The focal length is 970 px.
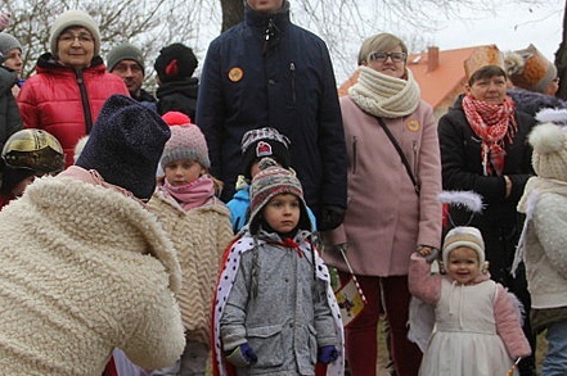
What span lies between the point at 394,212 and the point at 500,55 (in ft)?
5.85

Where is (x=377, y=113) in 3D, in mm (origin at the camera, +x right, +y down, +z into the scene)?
(558, -446, 5837)

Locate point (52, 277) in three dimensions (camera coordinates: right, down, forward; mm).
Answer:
(-575, 224, 2368)

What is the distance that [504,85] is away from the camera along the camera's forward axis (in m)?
6.51

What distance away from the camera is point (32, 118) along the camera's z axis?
5.48 metres

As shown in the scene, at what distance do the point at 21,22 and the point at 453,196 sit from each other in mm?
16400

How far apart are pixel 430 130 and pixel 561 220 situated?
913 mm

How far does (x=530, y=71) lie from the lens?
26.2 ft

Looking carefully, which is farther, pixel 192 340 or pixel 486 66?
pixel 486 66

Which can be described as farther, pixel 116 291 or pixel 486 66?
pixel 486 66

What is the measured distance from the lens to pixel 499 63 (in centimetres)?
670

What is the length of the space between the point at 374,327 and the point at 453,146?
148cm

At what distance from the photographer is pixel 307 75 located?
553cm

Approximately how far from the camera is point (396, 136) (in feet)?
19.1

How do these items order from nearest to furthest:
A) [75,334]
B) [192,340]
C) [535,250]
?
1. [75,334]
2. [192,340]
3. [535,250]

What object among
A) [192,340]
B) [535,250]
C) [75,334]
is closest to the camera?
[75,334]

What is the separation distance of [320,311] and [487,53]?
9.36 feet

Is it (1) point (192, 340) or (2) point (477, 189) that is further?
(2) point (477, 189)

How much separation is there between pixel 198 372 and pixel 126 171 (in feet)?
8.27

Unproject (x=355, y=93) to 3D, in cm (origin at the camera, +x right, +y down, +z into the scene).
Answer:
(44, -58, 592)

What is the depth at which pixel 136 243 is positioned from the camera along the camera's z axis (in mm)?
2523

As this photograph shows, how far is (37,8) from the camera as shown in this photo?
52.3 ft

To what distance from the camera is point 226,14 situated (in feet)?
42.7
